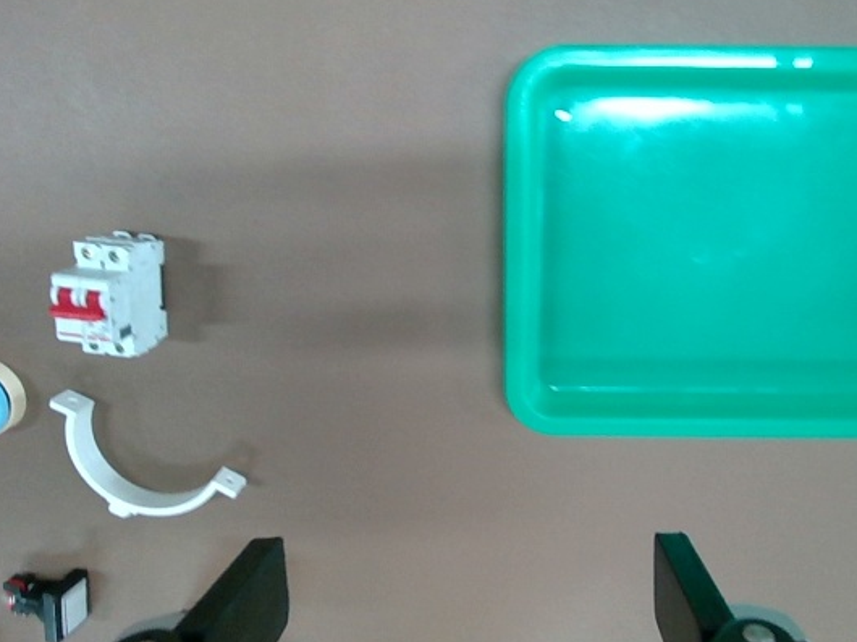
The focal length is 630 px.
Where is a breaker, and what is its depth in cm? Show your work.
Pixel: (107, 299)
Endpoints: (109, 236), (109, 354)
Apparent size = 354 - 236 = 118 px
Physical size: about 8.0 cm
Depth = focal length * physical size / apparent size = 630 * 8.0 / 118 = 42.7 cm
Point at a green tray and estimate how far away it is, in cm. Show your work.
Pixel: (757, 235)
Endpoints: (764, 47), (764, 435)
Apparent size = 435 - 47 = 388 px
Physical size: about 26.3 cm
Depth = focal length * physical size / apparent size = 630 * 26.3 / 388 = 42.7 cm
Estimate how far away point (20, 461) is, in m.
0.500
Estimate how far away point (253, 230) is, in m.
0.443
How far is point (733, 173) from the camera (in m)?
0.425
